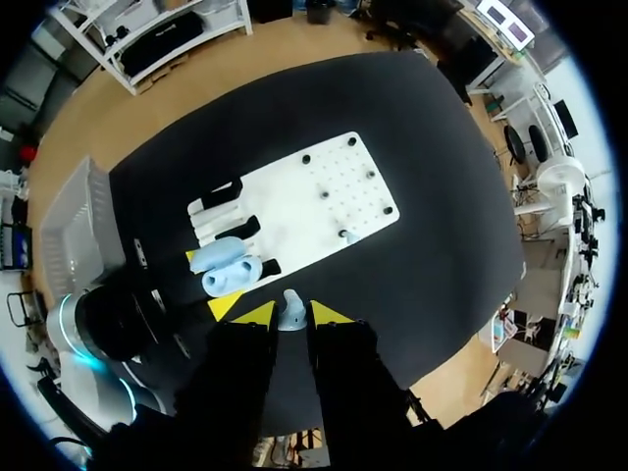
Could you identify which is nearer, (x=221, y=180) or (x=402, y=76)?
(x=221, y=180)

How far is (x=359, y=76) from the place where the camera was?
0.323m

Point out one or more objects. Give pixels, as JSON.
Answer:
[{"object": "earbud", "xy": [292, 307]}]

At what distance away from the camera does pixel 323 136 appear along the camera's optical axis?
12.23 inches

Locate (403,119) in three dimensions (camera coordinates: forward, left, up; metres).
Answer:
(0.318, -0.194, 0.208)

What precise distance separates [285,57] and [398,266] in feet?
5.119

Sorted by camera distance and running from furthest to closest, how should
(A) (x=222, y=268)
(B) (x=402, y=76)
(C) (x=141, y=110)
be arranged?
1. (C) (x=141, y=110)
2. (B) (x=402, y=76)
3. (A) (x=222, y=268)

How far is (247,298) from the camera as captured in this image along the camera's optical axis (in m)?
0.290

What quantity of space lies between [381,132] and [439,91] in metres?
0.248

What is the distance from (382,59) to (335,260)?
18.08 inches

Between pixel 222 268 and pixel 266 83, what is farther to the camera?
pixel 266 83

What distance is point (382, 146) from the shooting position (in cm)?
31.2

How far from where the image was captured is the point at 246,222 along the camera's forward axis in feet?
0.886

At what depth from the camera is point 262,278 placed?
262 millimetres

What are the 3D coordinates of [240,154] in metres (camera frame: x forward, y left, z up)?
(0.306, 0.095, 0.118)

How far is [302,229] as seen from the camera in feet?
0.965

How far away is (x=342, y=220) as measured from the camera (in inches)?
11.70

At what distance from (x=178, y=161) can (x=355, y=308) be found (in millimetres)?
382
